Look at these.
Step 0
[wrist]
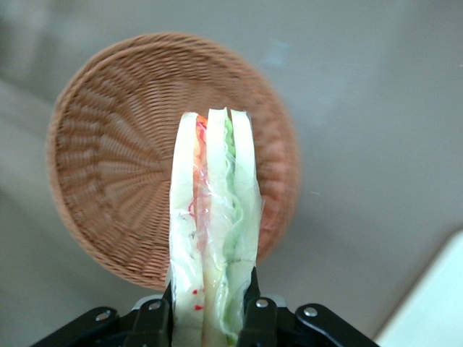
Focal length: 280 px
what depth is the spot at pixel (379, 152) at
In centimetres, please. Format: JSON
{"value_cm": 34.0}
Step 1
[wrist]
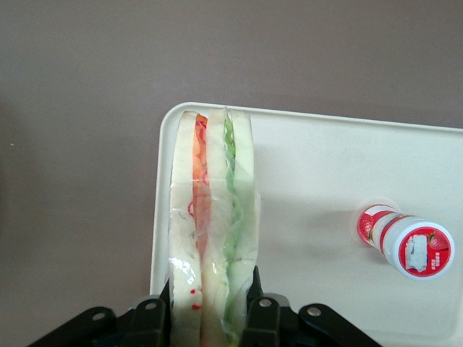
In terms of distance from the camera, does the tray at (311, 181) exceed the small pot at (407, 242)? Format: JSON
{"value": true}
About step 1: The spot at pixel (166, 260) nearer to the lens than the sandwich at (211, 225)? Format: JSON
{"value": false}
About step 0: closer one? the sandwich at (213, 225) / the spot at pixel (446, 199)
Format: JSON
{"value": "sandwich at (213, 225)"}
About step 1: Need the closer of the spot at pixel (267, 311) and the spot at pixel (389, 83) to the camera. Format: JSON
{"value": "spot at pixel (267, 311)"}
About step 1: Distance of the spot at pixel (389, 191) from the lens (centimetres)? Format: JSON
{"value_cm": 31.3}
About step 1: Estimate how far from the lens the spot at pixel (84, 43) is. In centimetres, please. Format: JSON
{"value_cm": 30.4}
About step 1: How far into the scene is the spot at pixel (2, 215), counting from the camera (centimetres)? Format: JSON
{"value_cm": 32.6}
